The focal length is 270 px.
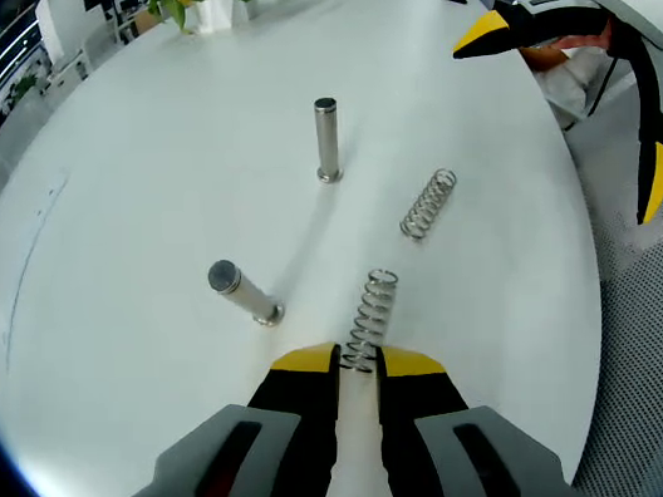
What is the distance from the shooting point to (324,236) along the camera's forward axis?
0.155 meters

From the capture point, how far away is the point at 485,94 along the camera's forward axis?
8.72 inches

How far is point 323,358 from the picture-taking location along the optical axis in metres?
0.097

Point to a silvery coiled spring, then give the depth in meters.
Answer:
(376,306), 0.136 meters

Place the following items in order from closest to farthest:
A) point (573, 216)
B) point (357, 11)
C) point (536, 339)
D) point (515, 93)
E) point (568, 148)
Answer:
point (536, 339), point (573, 216), point (568, 148), point (515, 93), point (357, 11)

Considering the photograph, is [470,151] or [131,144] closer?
[470,151]

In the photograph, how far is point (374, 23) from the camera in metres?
0.326

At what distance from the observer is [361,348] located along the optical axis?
0.411 ft

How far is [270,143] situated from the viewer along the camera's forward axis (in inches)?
7.55

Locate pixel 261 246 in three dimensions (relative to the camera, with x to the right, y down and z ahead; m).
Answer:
(-0.041, -0.001, 0.154)

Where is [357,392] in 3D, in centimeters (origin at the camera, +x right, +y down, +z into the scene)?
(1.2, 7.1, 11.8)

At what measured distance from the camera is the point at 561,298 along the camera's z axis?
0.126 m

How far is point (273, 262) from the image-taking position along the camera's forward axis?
0.490 feet

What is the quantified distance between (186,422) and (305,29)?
1.610 feet

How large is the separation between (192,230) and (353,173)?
116mm

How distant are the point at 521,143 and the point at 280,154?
0.216 metres

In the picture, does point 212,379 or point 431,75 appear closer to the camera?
point 212,379

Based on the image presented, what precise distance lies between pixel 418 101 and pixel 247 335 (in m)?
0.237
